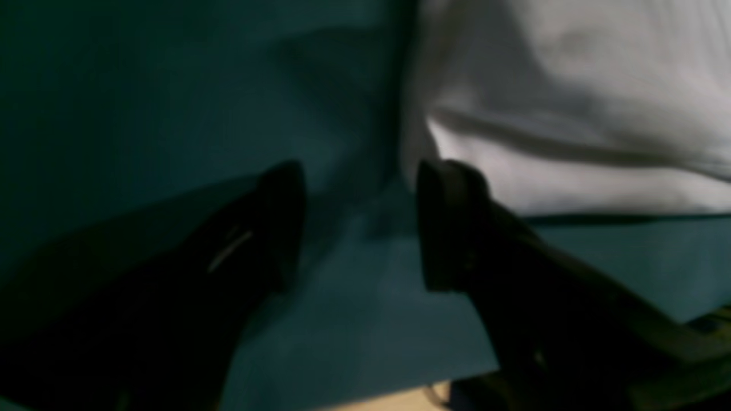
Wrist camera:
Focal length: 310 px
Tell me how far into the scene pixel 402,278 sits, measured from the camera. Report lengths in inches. 5.4
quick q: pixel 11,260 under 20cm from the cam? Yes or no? yes
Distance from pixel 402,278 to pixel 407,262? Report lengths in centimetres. 0.7
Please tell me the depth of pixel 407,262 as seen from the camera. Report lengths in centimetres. 13.8
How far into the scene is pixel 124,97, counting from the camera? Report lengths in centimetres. 9.8
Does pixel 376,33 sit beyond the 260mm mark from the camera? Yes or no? no
